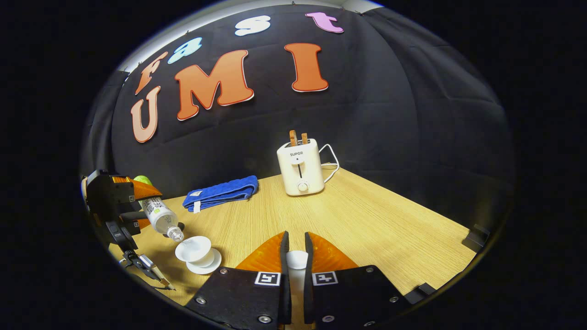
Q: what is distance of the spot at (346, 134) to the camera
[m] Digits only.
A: 0.664
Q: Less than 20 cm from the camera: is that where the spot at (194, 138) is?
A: no
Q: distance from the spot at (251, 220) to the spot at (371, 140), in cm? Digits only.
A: 61.7
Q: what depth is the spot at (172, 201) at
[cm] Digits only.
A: 56.6
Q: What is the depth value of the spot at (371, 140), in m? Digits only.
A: 0.606
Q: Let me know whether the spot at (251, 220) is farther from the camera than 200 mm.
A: yes
